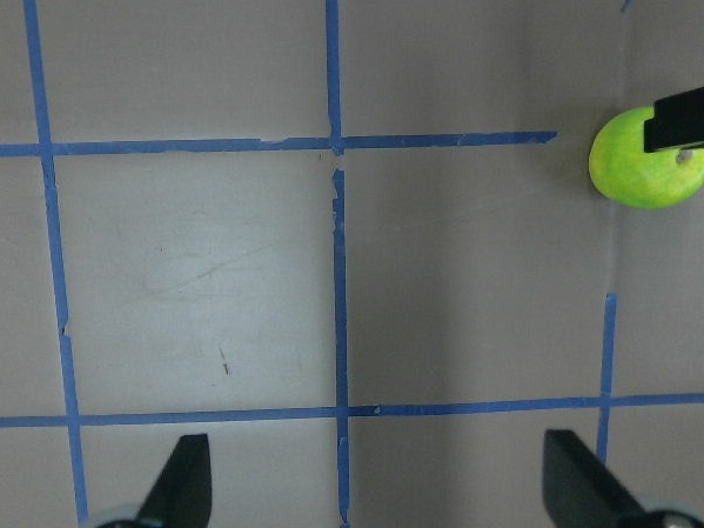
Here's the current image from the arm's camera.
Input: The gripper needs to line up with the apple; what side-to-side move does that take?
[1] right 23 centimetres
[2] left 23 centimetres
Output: [1] right 23 centimetres
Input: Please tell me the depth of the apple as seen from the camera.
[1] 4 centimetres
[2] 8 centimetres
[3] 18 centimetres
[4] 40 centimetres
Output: [4] 40 centimetres
